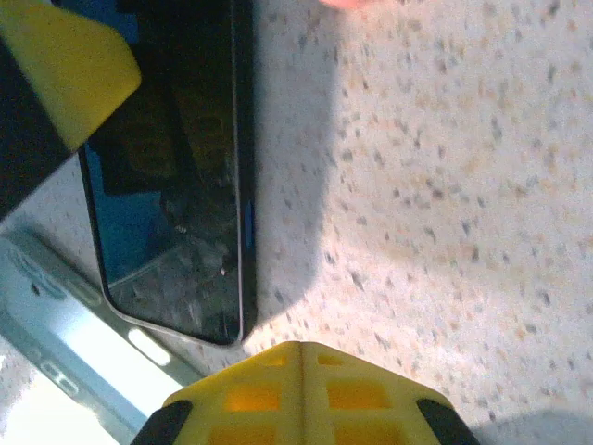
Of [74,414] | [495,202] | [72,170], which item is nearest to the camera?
[495,202]

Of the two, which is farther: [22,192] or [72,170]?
[72,170]

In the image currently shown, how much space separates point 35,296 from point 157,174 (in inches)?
4.80

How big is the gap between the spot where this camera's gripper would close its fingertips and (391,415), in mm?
37

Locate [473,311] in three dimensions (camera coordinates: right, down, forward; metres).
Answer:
(0.054, 0.026, 0.111)

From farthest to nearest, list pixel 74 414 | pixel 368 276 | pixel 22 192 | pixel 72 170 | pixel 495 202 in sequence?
pixel 74 414
pixel 72 170
pixel 368 276
pixel 495 202
pixel 22 192

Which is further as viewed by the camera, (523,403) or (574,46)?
(523,403)

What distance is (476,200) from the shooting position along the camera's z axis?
102 millimetres

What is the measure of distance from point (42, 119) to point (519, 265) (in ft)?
0.415

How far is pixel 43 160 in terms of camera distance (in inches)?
3.17

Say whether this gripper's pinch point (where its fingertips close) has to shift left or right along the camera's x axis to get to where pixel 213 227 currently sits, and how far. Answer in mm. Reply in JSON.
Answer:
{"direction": "left", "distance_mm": 32}

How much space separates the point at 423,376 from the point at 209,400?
0.284ft

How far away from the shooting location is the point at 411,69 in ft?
0.322

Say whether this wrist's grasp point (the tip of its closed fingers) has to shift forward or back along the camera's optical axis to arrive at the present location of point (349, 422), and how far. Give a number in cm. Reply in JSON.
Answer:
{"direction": "back", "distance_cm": 3.5}

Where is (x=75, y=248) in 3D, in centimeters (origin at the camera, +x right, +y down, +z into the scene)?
(-10.7, 1.1, 17.3)

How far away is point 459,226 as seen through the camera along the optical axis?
10.6cm

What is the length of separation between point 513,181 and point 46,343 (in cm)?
24.1

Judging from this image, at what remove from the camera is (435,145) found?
10.2 cm

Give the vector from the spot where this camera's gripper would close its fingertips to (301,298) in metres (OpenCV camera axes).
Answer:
(0.000, -0.008, 0.040)

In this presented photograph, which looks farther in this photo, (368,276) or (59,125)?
(368,276)

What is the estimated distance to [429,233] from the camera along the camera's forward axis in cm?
10.9

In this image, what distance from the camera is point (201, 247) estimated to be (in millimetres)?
136

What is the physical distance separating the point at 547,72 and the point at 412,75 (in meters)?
0.032

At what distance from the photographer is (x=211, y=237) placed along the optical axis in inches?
5.22

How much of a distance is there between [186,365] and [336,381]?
11.6 cm

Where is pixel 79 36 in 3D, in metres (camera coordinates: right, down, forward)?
(-0.053, -0.046, 0.088)

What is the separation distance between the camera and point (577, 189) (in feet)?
0.302
